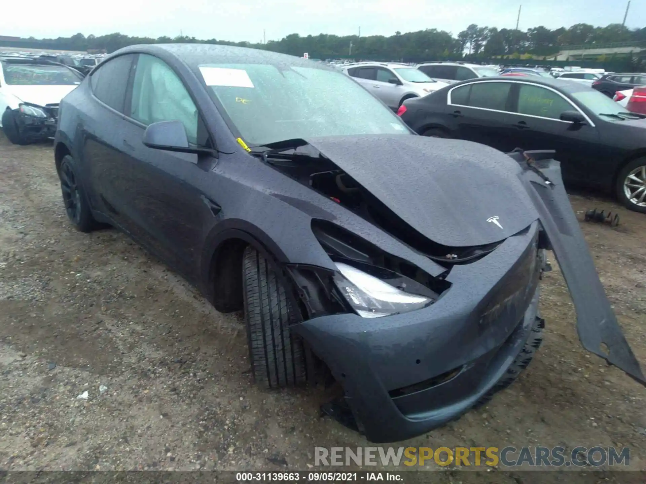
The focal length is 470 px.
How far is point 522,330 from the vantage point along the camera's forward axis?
2.07m

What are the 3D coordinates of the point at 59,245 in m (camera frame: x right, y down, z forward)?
(-2.34, 0.03, 4.19)

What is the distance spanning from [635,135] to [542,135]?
1.03 m

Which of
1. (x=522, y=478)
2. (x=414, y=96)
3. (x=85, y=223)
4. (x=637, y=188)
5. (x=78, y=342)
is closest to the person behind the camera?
(x=522, y=478)

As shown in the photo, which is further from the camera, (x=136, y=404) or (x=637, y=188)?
(x=637, y=188)

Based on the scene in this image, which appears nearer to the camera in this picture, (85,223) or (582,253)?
(582,253)

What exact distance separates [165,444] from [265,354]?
1.91 ft

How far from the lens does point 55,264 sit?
12.6ft

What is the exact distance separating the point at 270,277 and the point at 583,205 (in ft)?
16.7

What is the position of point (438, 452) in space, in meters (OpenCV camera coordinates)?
(0.51, 0.94, 2.10)

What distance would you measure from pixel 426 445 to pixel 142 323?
1.91m

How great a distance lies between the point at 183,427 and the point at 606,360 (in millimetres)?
1930

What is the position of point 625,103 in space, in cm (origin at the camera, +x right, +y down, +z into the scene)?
(741, -339, 1154)

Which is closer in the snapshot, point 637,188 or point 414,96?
point 637,188

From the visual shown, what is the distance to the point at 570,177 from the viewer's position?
6078 millimetres

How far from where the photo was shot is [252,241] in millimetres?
2127

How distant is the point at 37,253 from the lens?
13.2 ft

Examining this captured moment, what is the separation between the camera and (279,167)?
90.4 inches

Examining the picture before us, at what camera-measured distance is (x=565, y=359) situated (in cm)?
273

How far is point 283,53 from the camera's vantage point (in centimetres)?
370

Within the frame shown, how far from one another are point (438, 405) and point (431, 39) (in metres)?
54.0

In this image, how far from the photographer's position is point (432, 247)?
6.48ft

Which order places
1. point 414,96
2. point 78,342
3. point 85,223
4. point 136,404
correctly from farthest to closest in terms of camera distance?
point 414,96 > point 85,223 > point 78,342 > point 136,404
